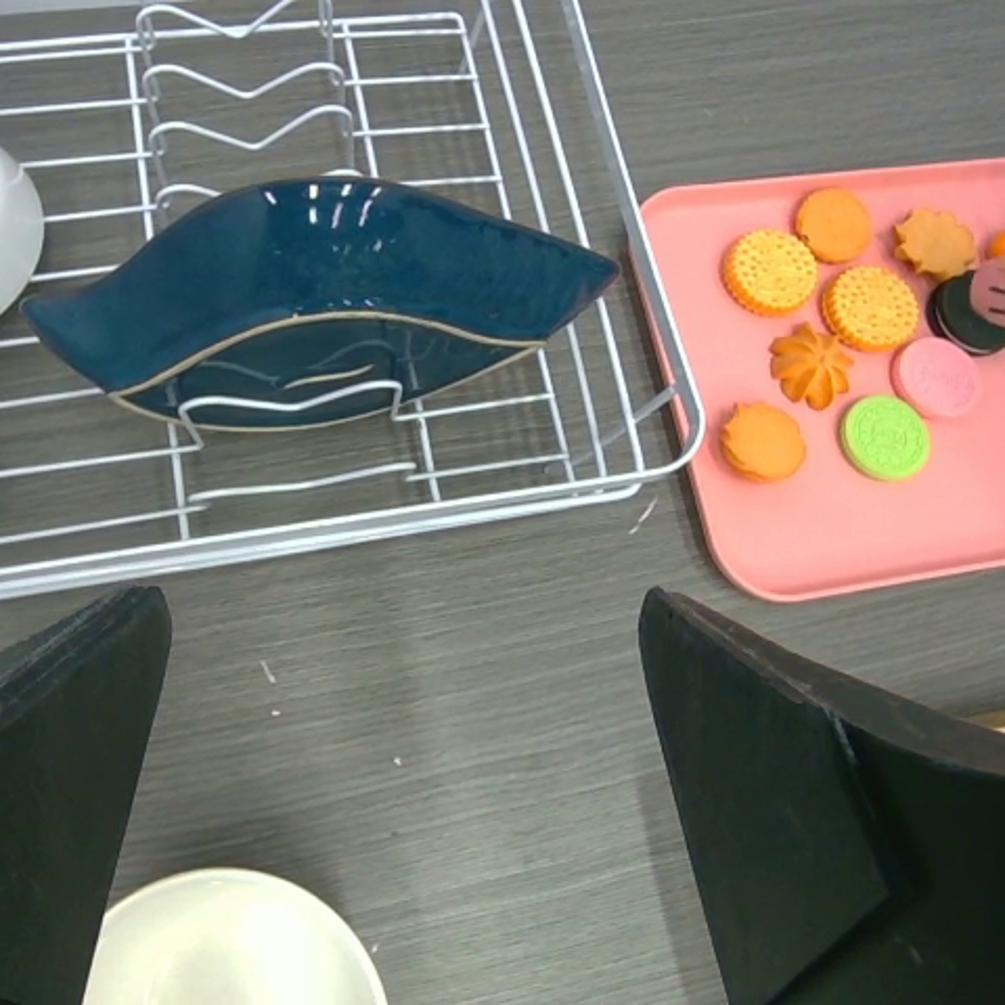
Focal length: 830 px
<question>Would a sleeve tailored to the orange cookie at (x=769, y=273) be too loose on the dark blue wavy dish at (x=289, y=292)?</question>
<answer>no</answer>
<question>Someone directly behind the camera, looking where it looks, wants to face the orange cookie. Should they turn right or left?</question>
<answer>right</answer>
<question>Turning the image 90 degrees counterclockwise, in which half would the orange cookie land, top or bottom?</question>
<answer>top</answer>
